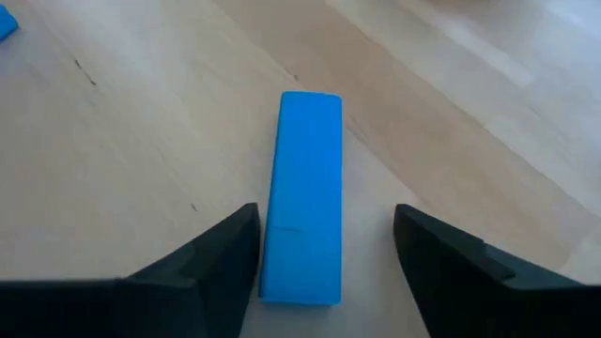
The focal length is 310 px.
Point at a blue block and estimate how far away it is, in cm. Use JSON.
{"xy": [301, 276], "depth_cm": 9.1}
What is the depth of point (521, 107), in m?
0.137
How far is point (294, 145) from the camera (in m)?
0.110
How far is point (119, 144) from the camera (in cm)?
12.6
